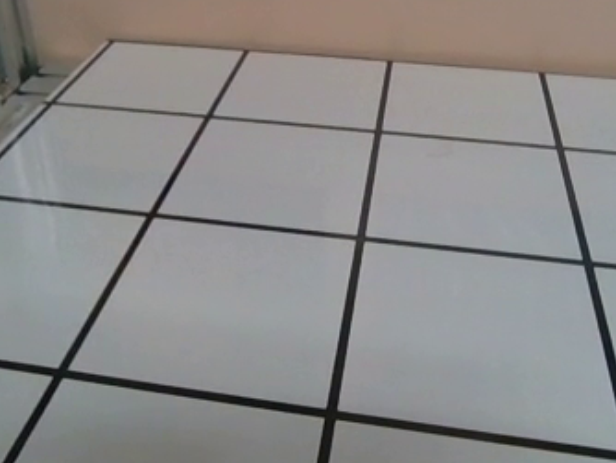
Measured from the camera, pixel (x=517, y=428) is 25.2 cm away.
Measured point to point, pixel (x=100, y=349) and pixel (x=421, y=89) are 26.9 cm apart.
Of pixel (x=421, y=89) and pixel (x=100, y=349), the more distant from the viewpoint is pixel (x=421, y=89).
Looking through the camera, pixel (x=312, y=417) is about 25.5 cm away.
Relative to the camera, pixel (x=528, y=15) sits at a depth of 46.5 cm.
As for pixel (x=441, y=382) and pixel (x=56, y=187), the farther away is pixel (x=56, y=187).
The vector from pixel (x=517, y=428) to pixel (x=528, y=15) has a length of 30.5 cm.
